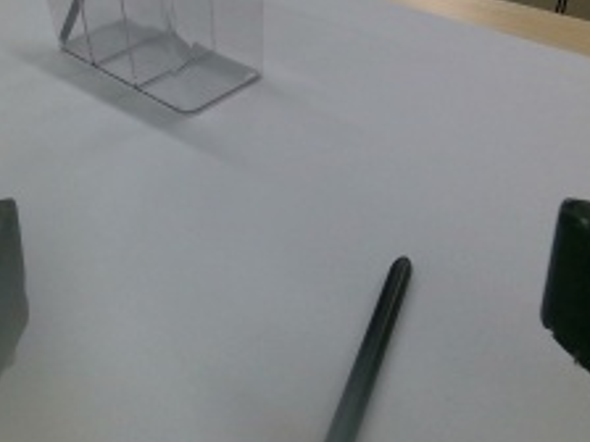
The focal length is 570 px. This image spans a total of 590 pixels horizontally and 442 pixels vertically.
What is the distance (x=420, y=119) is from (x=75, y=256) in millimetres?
172

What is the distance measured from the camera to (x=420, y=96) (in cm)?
29.8

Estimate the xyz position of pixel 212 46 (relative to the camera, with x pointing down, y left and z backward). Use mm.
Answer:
(-86, 41, -272)

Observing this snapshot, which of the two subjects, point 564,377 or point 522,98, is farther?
point 522,98

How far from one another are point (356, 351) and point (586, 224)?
0.351 feet

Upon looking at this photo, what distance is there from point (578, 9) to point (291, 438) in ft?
4.648

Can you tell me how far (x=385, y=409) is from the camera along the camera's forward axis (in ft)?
0.552

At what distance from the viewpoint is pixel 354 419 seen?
6.42 inches

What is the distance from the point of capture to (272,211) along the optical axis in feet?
0.754

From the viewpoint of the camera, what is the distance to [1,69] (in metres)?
0.317

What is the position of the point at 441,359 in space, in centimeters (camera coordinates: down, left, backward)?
(4.2, -4.4, -18.1)

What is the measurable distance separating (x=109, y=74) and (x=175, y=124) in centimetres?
6.9

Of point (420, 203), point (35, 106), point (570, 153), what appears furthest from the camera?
point (35, 106)

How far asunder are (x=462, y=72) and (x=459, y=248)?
0.137 meters

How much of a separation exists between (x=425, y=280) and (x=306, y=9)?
0.242 metres

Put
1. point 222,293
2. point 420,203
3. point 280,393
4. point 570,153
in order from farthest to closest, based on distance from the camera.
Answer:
point 570,153
point 420,203
point 222,293
point 280,393

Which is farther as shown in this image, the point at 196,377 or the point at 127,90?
the point at 127,90

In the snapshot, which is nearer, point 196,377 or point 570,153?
point 196,377

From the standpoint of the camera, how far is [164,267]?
0.206 meters

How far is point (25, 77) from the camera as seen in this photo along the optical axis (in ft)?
1.017

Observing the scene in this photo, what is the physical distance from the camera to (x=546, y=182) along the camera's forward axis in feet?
0.807

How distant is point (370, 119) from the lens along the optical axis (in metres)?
0.281

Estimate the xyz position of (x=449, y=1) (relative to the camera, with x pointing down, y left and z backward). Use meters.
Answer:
(-0.168, -0.116, -0.441)
